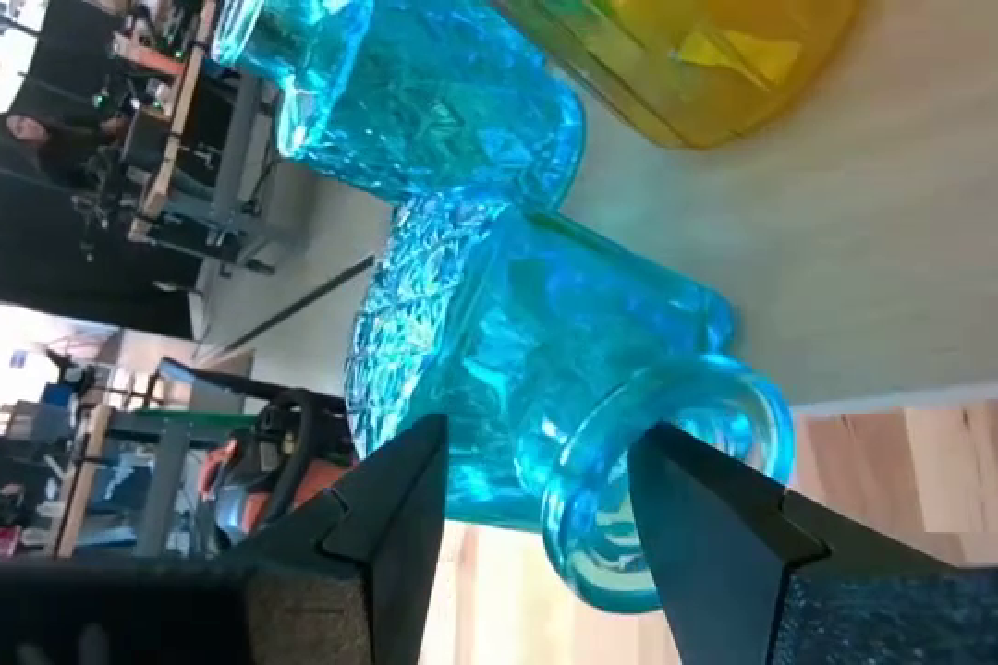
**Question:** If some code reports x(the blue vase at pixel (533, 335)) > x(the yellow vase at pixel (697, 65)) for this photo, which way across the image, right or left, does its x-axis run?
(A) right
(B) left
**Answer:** B

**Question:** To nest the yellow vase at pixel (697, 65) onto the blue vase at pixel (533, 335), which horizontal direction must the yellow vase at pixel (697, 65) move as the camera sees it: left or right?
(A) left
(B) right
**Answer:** A

